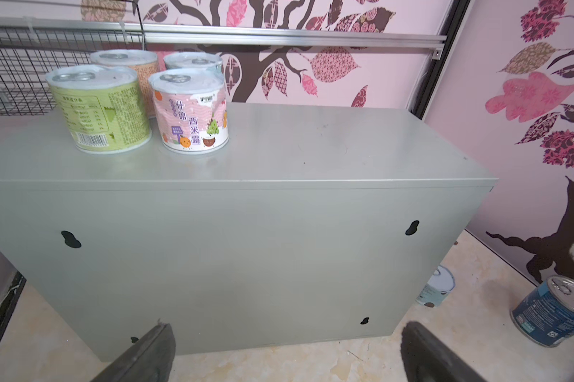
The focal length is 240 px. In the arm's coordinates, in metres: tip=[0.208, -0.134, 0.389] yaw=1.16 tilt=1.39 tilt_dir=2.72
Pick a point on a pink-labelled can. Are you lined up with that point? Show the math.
Pink-labelled can: at (186, 90)
Going straight down, the gripper lands: below the picture
Error right in the picture ≈ -0.092 m
Error up in the picture ≈ 0.194 m
Picture right, in the arm's axes = (cos(yaw), sin(yaw)) = (cos(1.16), sin(1.16)) = (0.399, 0.917)
Picture up, in the arm's axes = (-sin(yaw), cos(yaw)) = (-0.917, 0.399)
Move = error right × picture right + error up × picture up = -0.092 × (0.399, 0.917) + 0.194 × (-0.917, 0.399) = (-0.215, -0.007) m
Goal = tip + move = (0.208, -0.134) + (-0.215, -0.007) = (-0.007, -0.141) m
Length of the move = √((-0.215)² + (-0.007)²) = 0.215 m
Lined up (within 0.02 m)? 0.215 ≥ 0.02, so no
